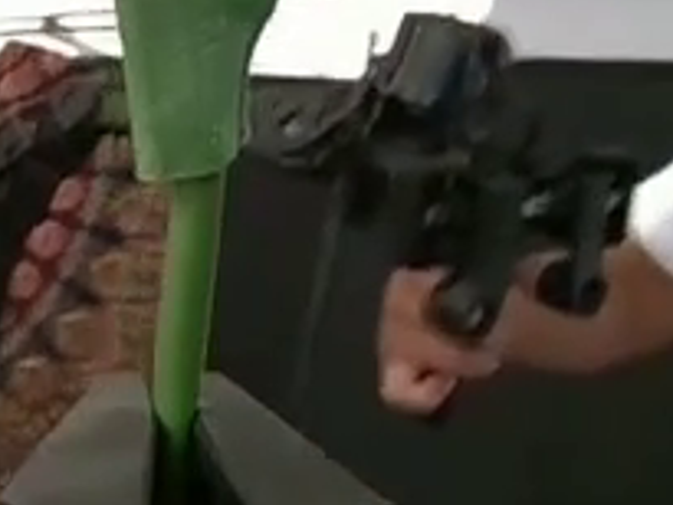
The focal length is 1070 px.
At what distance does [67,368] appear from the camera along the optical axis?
2.658 meters

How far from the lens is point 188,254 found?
94 mm

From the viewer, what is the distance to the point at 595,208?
0.695 m

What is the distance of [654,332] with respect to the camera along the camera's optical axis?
860 millimetres

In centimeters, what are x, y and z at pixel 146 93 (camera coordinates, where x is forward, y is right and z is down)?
(9.0, -1.6, -1.4)

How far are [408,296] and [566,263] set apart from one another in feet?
0.319

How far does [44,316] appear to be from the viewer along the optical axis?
2.727 m

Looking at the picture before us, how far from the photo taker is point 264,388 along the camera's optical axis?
2.307 m

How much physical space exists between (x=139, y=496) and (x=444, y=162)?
1.986 ft

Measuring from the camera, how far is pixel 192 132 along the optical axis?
0.296 ft

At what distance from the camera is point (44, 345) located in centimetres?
270.9

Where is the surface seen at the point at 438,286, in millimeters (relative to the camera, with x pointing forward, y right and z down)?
(682, 57, 21)

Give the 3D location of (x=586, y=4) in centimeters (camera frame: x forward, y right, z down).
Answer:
(351.8, 73.0, -75.9)

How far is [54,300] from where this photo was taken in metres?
2.723

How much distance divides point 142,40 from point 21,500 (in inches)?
1.55
